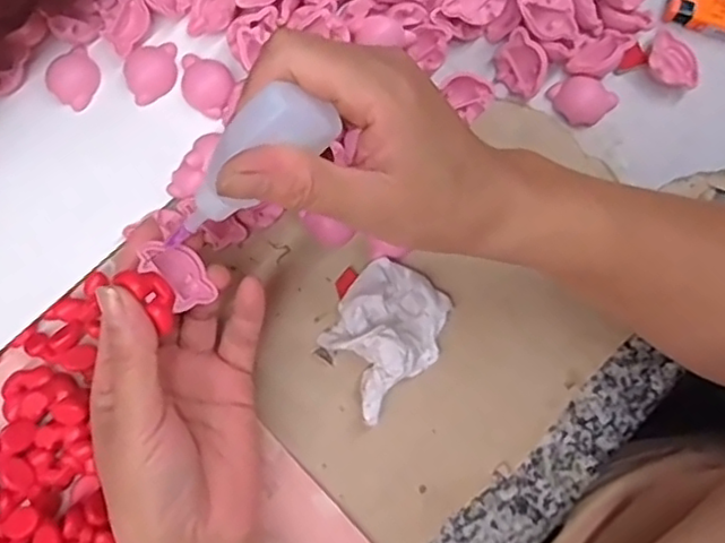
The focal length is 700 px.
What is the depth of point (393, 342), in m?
0.35
